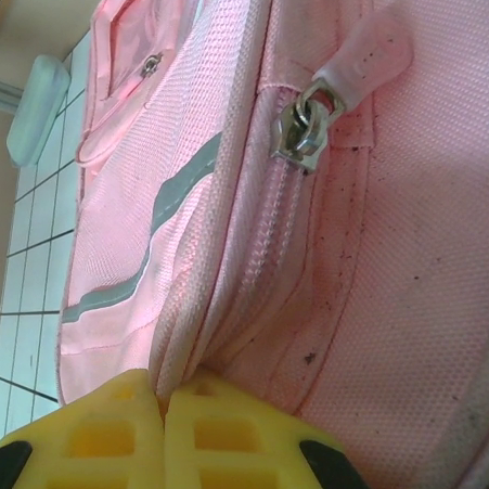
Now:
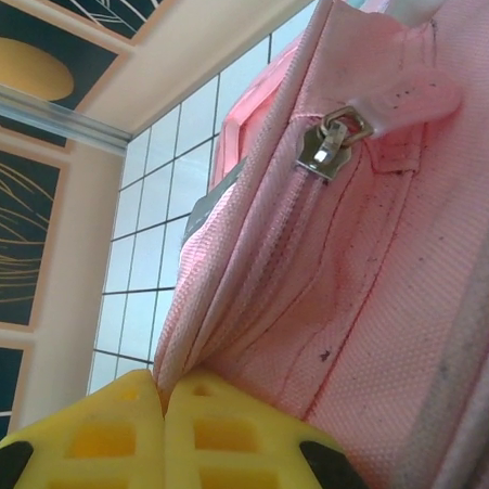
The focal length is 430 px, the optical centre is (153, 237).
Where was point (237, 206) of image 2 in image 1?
moved
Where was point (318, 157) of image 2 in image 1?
moved
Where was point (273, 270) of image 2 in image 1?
moved
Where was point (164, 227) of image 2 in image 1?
[57, 176]
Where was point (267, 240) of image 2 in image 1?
moved
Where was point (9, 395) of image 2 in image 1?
out of view
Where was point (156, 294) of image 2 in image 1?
[50, 244]
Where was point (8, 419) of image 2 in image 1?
out of view
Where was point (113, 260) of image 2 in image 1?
[16, 222]
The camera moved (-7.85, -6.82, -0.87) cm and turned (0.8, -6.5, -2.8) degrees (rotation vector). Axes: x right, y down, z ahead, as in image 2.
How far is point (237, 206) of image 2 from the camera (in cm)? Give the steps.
In image 1: it moved, so can't triangulate
Estimated depth ≈ 8.4 cm
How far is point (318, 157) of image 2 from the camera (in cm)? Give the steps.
In image 1: it moved, so can't triangulate
Estimated depth ≈ 8.9 cm
